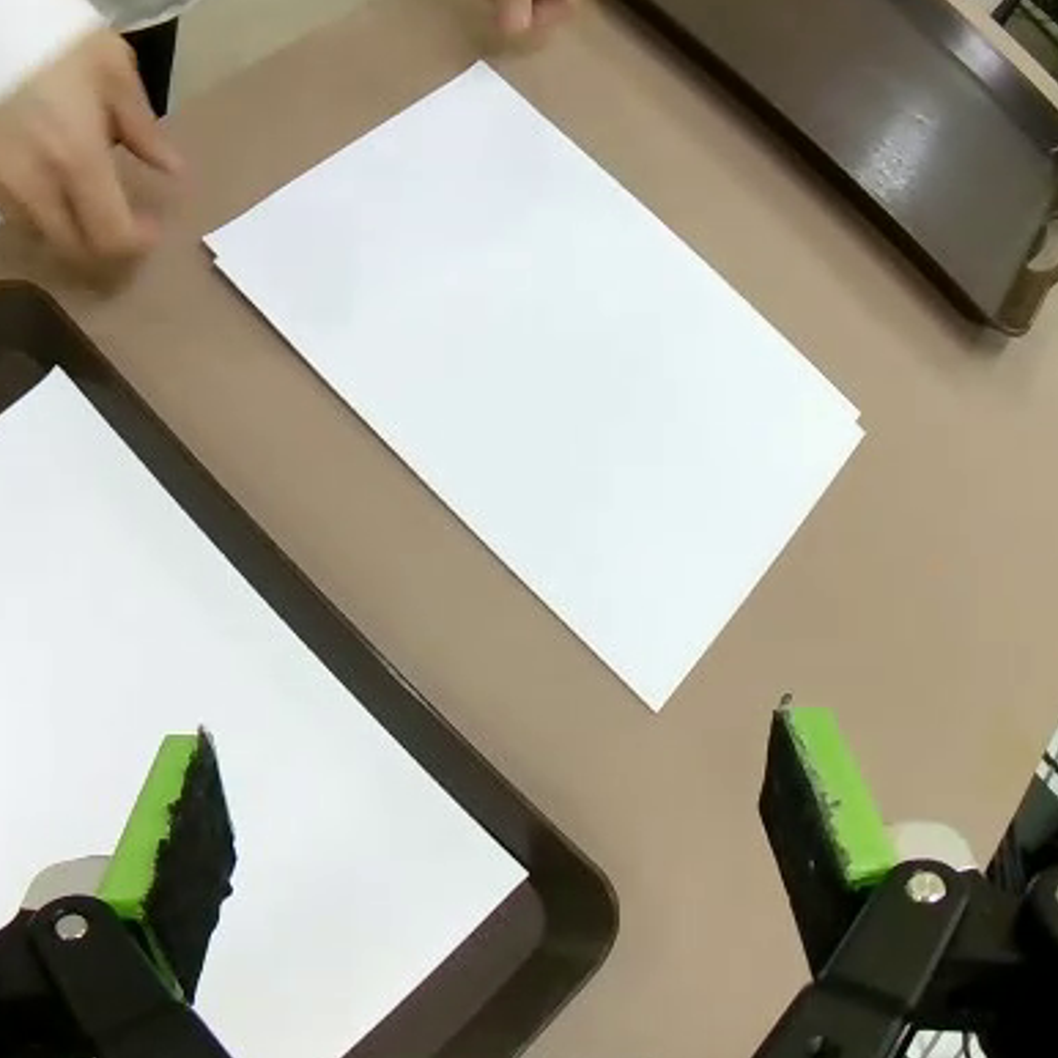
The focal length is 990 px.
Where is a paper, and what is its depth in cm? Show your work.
Location: (502, 311)
Endpoints: (338, 154), (765, 568)
Size in the image = sqrt((765 - 338)**2 + (568 - 154)**2) = 595 px
Real size ~ 30.7 cm
Depth = focal length * real size / size in the image = 990 * 30.7 / 595 = 51.1 cm
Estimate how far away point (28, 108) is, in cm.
35.3
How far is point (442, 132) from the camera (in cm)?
53.1
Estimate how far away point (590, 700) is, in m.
0.43
